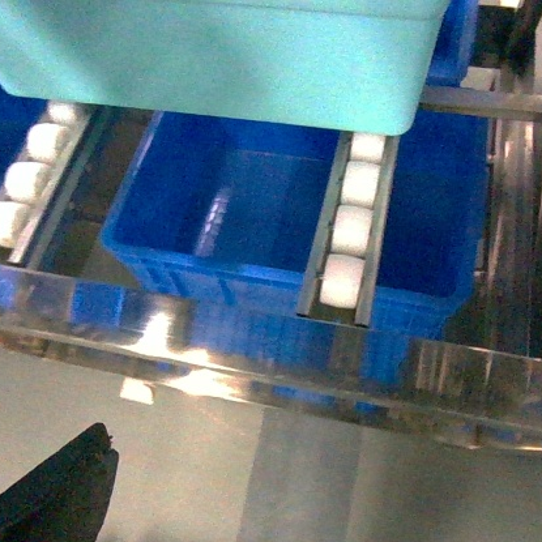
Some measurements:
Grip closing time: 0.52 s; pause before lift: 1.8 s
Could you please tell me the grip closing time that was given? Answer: 0.52 s
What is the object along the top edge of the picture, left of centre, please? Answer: A teal plastic bin
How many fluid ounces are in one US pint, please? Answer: 16 US fluid ounces
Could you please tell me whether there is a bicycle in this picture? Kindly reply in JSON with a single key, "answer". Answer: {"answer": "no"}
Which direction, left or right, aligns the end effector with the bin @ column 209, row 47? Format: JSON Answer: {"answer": "left"}
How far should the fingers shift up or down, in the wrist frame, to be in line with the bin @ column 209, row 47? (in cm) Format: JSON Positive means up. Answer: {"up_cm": 5.7}
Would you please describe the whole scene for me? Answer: A teal plastic container sits on metal rails fitted with white rollers, with a deep blue container visible below them. A shiny metal bar runs across the front of the rack, above a greyish floor. A dark, finger-like part, probably the gripper's, shows at the lower left.
